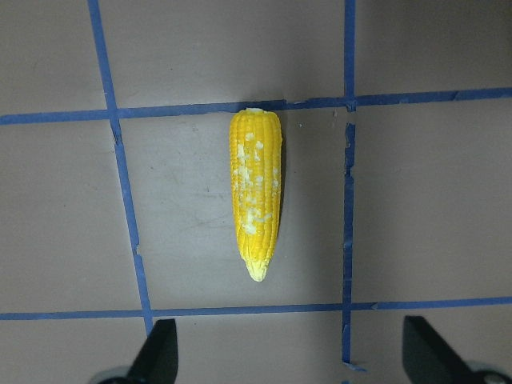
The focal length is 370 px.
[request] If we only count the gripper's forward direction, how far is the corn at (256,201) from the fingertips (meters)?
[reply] 0.199 m.
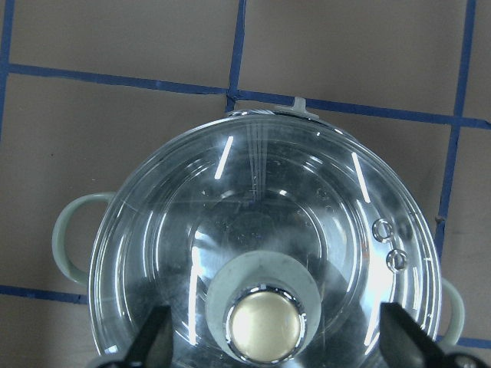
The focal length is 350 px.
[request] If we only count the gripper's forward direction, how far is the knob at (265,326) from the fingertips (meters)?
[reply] 0.026 m.
